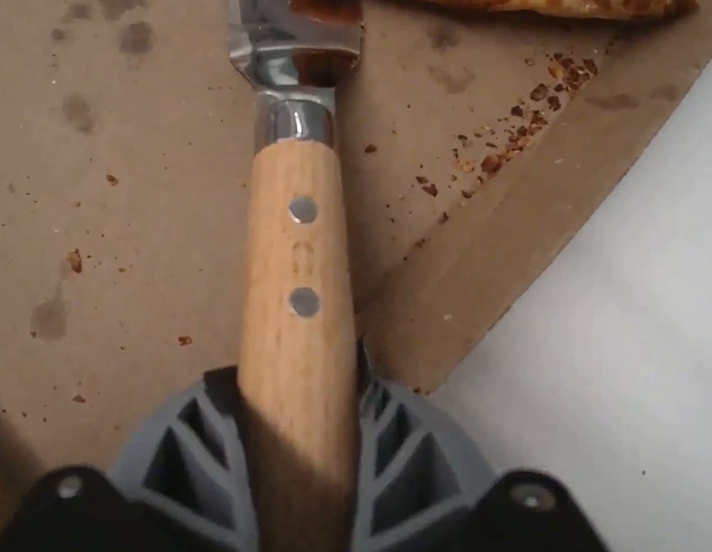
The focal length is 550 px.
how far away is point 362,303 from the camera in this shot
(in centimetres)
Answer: Around 15.3 cm.
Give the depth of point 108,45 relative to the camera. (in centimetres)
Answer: Somewhere near 15.9 cm.
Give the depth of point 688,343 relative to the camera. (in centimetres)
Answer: It's roughly 16.8 cm from the lens.
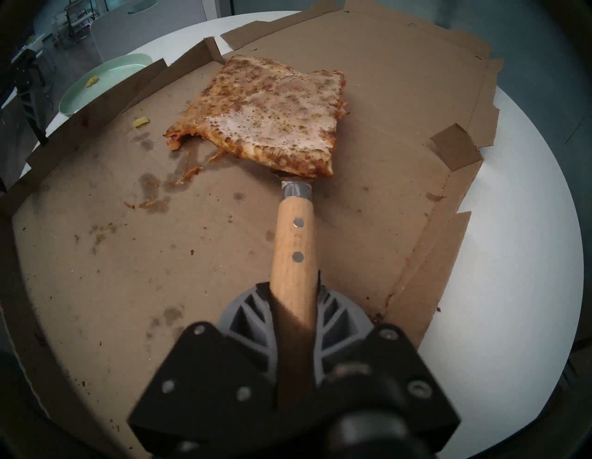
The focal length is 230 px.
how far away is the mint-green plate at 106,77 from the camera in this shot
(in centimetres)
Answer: Around 34.5 cm.
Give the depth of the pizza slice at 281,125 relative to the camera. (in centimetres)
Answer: Somewhere near 17.8 cm.
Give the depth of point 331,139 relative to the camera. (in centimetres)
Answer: It's roughly 16.8 cm from the lens.
